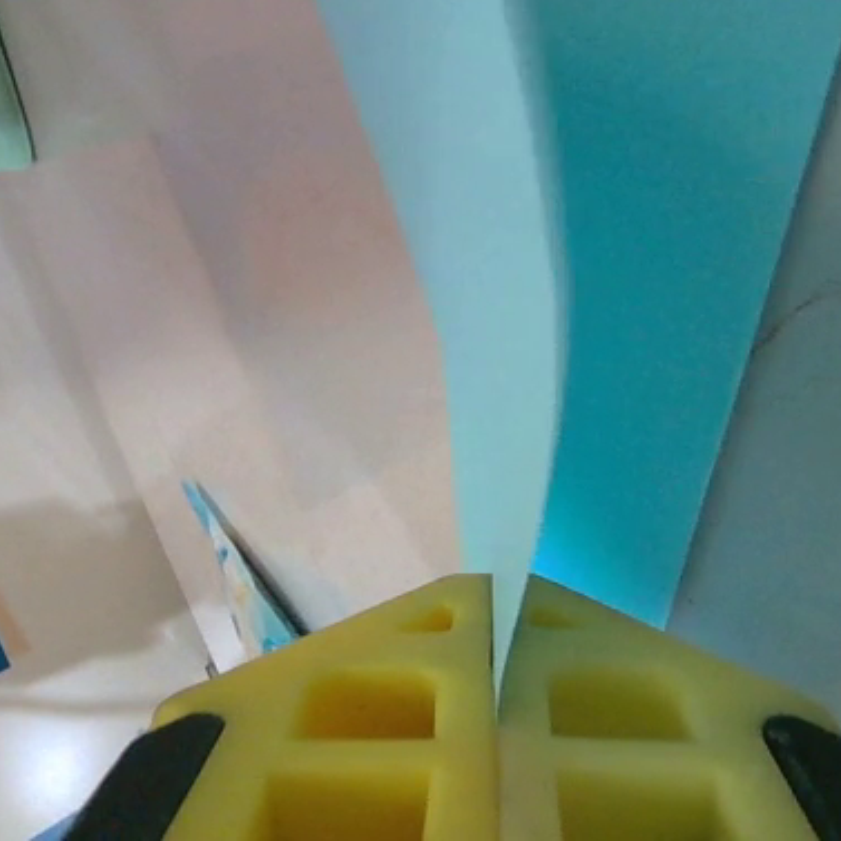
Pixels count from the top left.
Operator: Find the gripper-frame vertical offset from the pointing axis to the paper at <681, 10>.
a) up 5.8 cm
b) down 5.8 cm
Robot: a)
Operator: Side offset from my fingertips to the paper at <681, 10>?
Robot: right 2.0 cm
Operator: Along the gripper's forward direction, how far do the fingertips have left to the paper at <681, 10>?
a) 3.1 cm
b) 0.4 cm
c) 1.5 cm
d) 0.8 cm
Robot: a)
